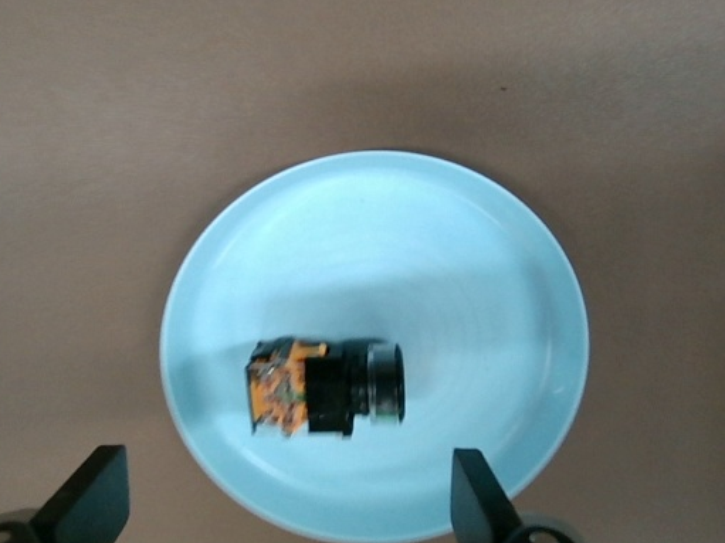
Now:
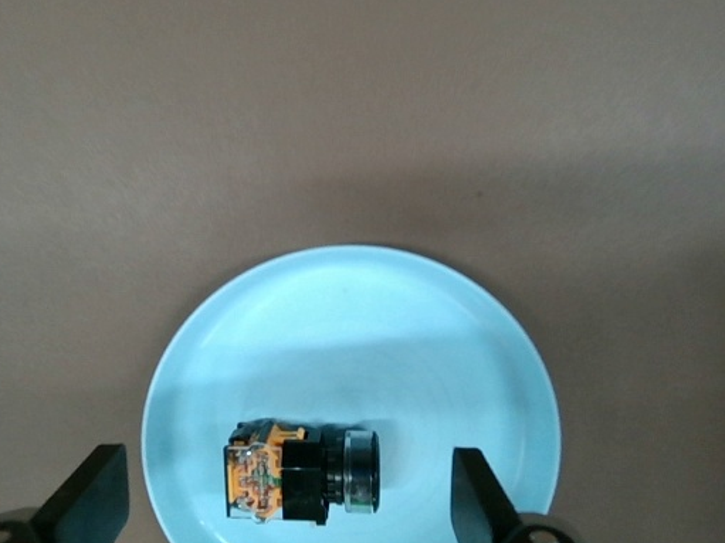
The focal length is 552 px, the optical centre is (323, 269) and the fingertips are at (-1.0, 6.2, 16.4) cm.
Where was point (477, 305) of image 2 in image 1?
[502, 210]
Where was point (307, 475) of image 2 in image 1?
[331, 390]
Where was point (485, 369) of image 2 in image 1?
[511, 277]
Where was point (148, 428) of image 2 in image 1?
[167, 351]
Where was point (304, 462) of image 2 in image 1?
[328, 378]
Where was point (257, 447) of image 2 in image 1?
[279, 364]
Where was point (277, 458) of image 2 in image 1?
[300, 374]
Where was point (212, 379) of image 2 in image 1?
[228, 298]
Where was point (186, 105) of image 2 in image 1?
[179, 4]
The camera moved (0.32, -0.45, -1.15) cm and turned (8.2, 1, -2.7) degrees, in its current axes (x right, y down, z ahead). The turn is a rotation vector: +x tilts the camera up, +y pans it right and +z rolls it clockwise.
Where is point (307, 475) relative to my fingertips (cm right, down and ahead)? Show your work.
Match in image 1: (331, 390)
Lens distortion: small
With the camera's turn undone = (331, 390) rotated by (-8.2, -1, 2.7) degrees = (314, 476)
Parallax in x = 314 − 307 = 7 px, too small to triangulate
Depth by eye ≈ 23.1 cm
Right of the camera = (x − centre x) × depth ÷ focal length = (307 − 323) × 23.1 ÷ 552 = -0.7 cm
Down from the camera = (y − centre y) × depth ÷ focal length = (475 − 269) × 23.1 ÷ 552 = 8.6 cm
Offset = (right, down, depth) − fingertips = (-0.7, 8.6, 23.1) − (-1.0, 6.2, 16.4) = (0.3, 2.4, 6.7) cm
Would closing now pinch that exact spot? no
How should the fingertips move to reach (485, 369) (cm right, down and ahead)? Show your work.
Match in image 1: (511, 277)
Lens distortion: small
With the camera's turn undone = (511, 277) rotated by (-8.2, -1, 2.7) degrees = (500, 365)
Parallax in x = 500 − 485 = 15 px
Pixels from centre = 500 − 323 = 177 px
Depth = (focal length × move right − pixels from centre × move ahead) ÷ parallax = (552 × 0.32 − 177 × (-1.15)) ÷ 15 = (176.64 − (-203.55)) ÷ 15 = 380.19 ÷ 15 = 25.3 cm
Right of the camera = (x − centre x) × depth ÷ focal length = (485 − 323) × 25.3 ÷ 552 = 7.4 cm
Down from the camera = (y − centre y) × depth ÷ focal length = (369 − 269) × 25.3 ÷ 552 = 4.6 cm
Offset = (right, down, depth) − fingertips = (7.4, 4.6, 25.3) − (-1.0, 6.2, 16.4) = (8.4, -1.6, 8.9) cm
Would closing now pinch that exact spot? no
